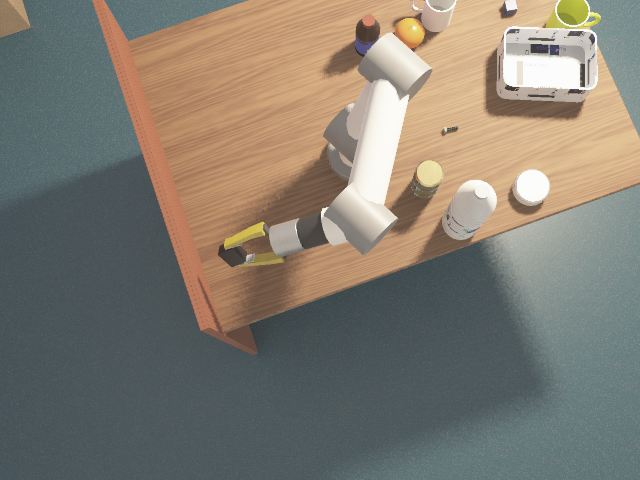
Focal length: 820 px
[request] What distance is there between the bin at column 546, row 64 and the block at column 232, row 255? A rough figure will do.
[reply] about 0.9 metres
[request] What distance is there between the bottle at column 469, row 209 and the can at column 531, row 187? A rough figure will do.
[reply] about 0.3 metres
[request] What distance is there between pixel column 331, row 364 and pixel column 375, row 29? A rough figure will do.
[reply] about 1.2 metres
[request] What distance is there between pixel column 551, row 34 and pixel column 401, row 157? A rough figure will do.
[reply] about 0.5 metres
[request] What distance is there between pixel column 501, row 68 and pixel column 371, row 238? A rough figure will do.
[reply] about 0.7 metres
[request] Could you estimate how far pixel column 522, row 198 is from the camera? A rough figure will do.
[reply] about 2.0 metres
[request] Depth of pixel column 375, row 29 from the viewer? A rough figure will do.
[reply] about 2.0 metres
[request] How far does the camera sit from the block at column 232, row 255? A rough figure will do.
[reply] about 1.8 metres
